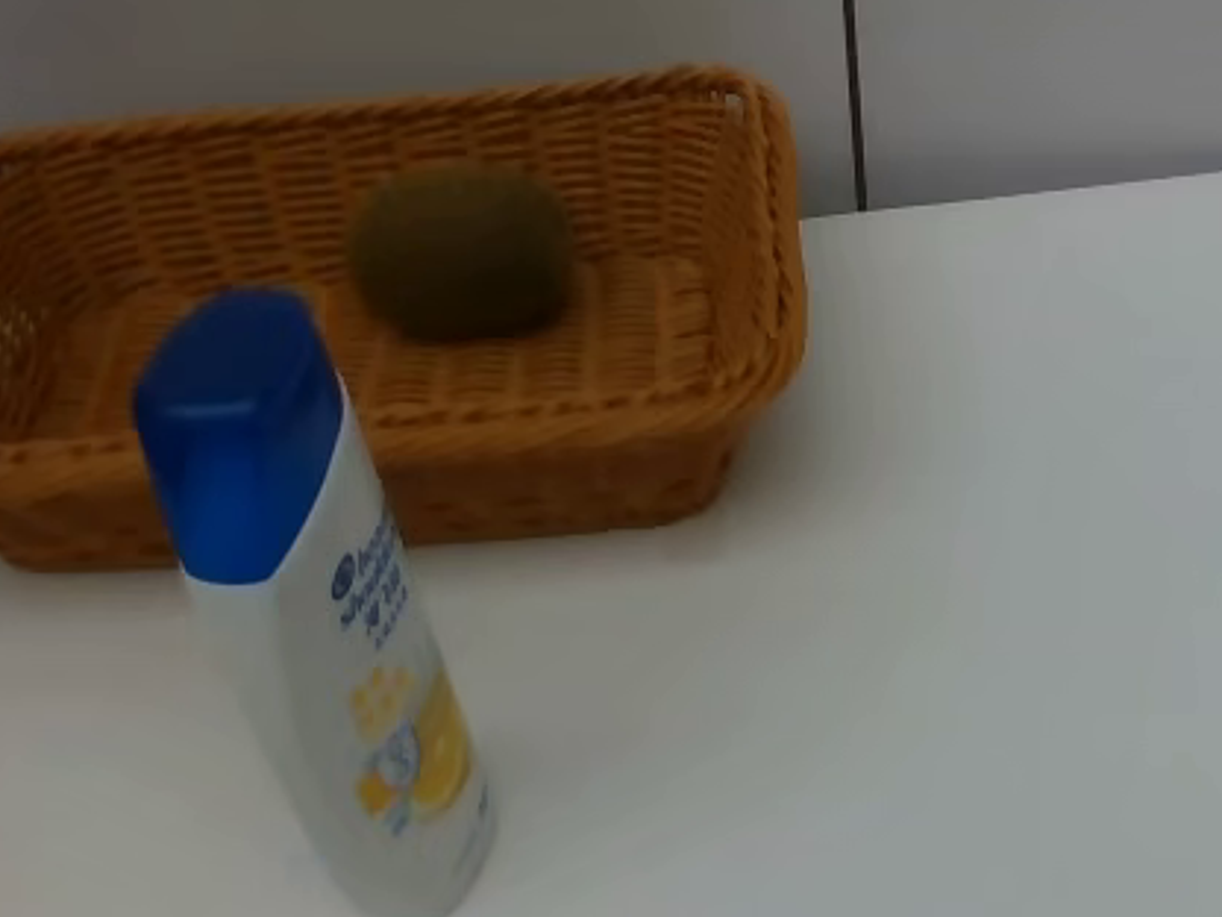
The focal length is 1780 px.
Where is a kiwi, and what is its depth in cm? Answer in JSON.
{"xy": [459, 242], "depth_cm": 62.5}
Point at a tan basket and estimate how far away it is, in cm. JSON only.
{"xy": [54, 254], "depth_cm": 66.5}
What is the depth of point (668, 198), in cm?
67.4
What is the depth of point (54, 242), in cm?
66.4
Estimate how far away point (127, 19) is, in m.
0.663
